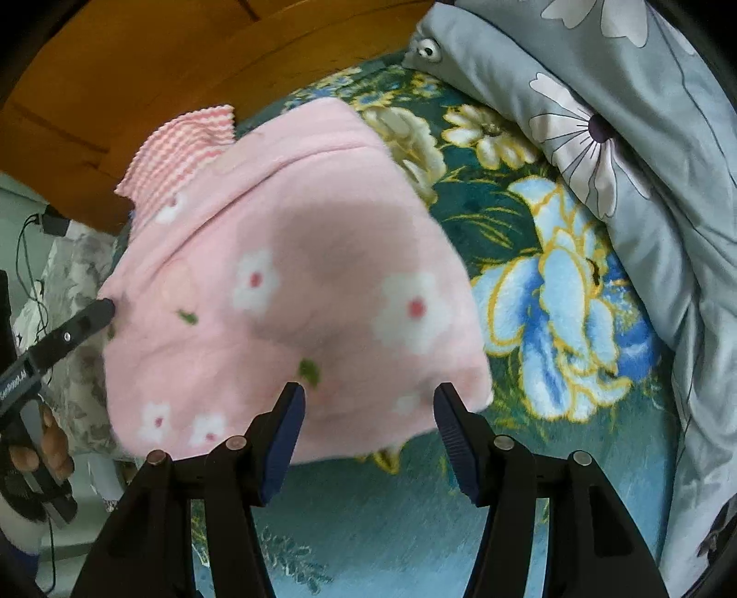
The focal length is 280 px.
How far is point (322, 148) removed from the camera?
140 millimetres

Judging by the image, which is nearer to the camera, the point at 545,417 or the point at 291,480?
the point at 545,417

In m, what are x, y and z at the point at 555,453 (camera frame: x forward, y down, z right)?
(0.147, 0.096, 0.130)

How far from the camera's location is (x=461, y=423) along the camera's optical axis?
86 millimetres

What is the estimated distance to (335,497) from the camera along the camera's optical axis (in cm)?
18.1

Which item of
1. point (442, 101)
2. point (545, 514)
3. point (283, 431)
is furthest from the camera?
point (442, 101)

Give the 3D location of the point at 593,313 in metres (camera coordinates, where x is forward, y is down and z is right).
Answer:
(0.154, -0.001, 0.161)

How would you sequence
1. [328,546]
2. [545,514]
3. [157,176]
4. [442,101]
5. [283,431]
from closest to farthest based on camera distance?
[283,431] < [545,514] < [328,546] < [442,101] < [157,176]

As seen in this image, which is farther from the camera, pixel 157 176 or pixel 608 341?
pixel 157 176

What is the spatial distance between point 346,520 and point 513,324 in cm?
18.9

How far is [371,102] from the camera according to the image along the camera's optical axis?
0.22m

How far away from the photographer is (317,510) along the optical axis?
18.3 centimetres

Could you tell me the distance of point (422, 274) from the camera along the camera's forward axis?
0.432 ft

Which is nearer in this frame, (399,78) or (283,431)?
(283,431)

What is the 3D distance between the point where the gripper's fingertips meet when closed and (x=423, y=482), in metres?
0.10

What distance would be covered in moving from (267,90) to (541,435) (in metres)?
0.44

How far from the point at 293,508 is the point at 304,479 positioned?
0.110ft

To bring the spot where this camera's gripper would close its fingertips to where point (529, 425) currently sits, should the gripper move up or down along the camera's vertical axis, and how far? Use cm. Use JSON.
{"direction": "down", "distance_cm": 3.7}

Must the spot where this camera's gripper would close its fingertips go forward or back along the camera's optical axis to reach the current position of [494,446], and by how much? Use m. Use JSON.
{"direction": "back", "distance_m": 0.057}

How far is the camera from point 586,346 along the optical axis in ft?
0.50

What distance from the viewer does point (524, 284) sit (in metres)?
0.17

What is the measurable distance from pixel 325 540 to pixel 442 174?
0.31 m

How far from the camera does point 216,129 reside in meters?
0.25

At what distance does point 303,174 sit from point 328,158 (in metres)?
0.02

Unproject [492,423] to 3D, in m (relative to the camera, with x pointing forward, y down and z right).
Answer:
(0.164, 0.072, 0.082)

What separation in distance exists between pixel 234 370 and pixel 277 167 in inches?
4.89

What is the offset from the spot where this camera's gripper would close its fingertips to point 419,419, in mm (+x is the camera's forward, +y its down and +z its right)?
(8, 17, 26)
